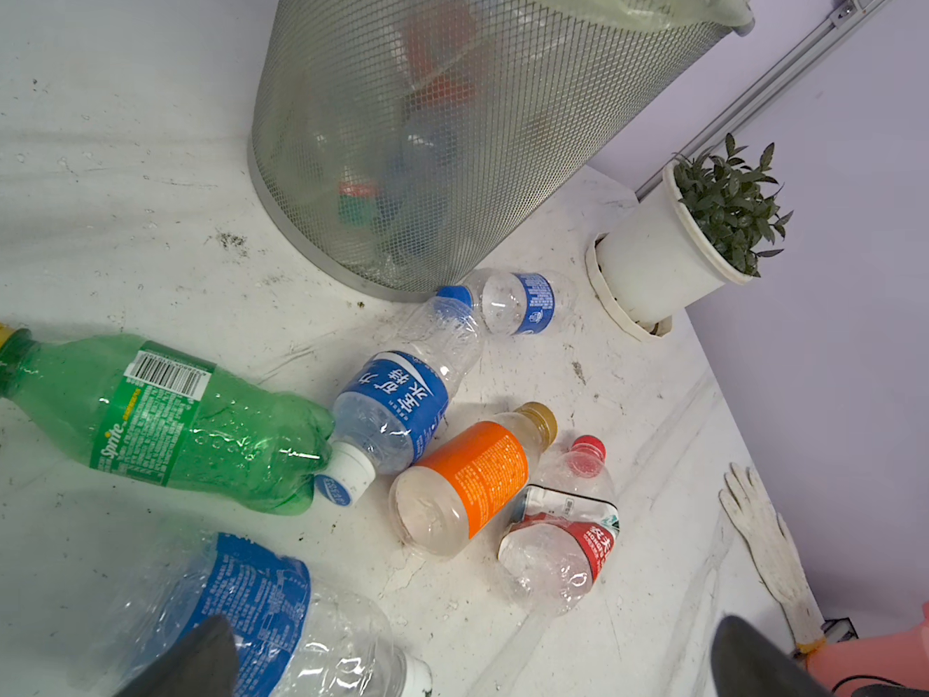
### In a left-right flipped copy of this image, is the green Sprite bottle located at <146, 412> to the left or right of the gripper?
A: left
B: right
B

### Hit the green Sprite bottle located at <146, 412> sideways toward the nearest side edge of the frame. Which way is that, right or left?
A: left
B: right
A

